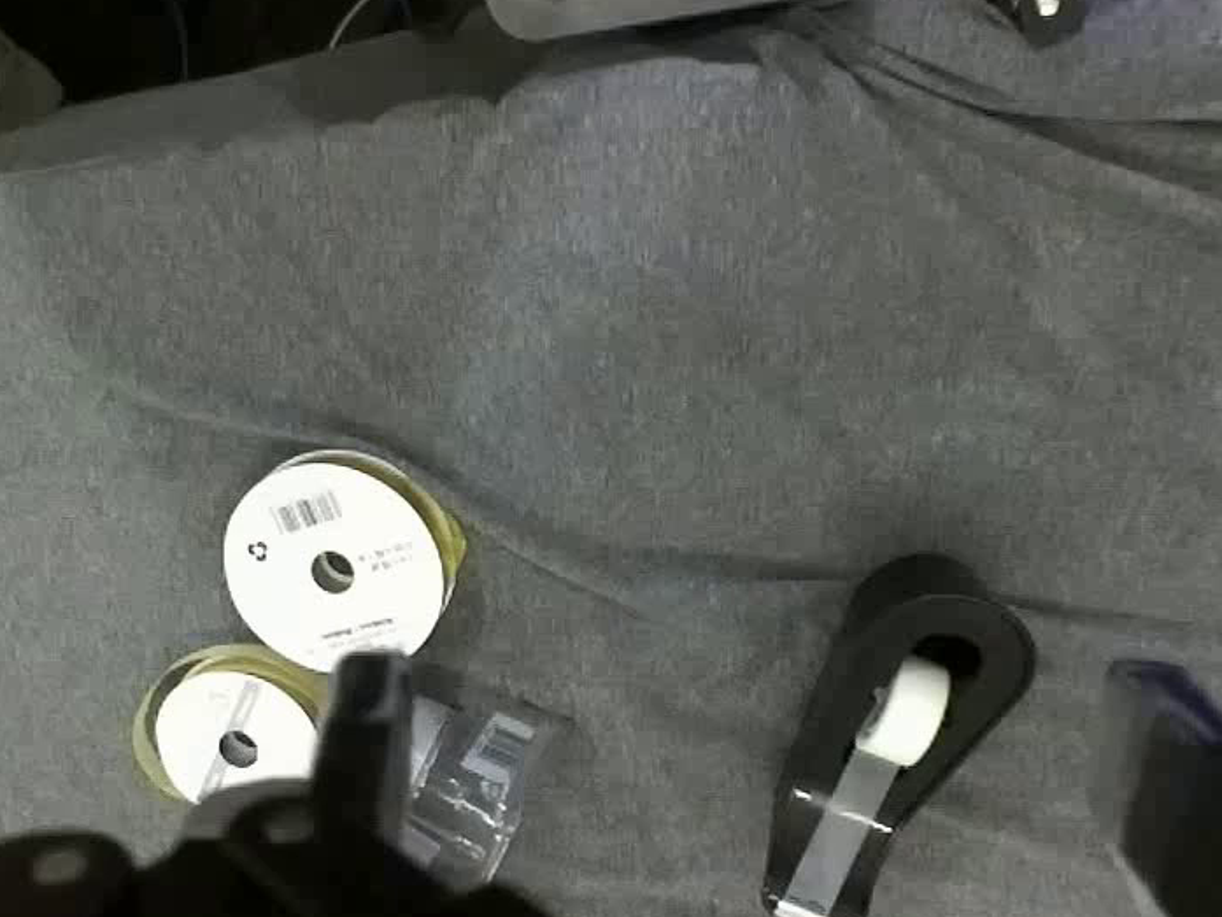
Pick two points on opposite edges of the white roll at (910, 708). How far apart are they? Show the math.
Actual size ≈ 4.4 cm
Edges: (885, 760), (933, 662)
Size in pixels = sqrt((933 - 885)^2 + (760 - 662)^2) = 109 px
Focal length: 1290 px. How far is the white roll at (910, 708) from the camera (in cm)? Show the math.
Distance = focal length * actual size / size in pixels = 1290 * 4.4 / 109 = 52.1 cm
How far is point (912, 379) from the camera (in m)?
0.508
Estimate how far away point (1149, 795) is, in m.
0.149
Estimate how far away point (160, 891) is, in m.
0.113
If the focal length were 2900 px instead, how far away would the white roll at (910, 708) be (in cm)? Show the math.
Distance = focal length * actual size / size in pixels = 2900 * 4.4 / 109 = 117.1 cm
